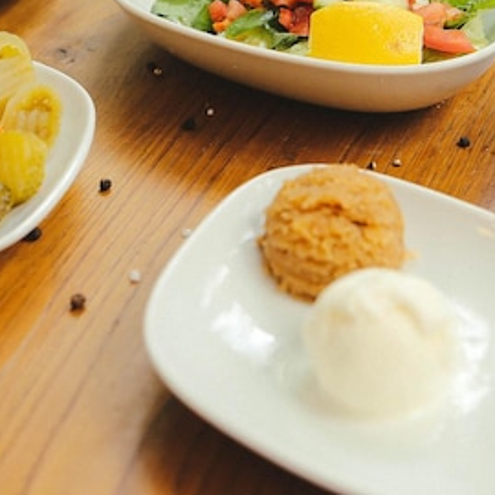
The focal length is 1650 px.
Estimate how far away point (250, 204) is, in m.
0.66
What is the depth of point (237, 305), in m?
0.63
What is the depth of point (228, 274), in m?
0.64
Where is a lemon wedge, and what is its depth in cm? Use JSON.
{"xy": [365, 33], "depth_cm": 70.6}
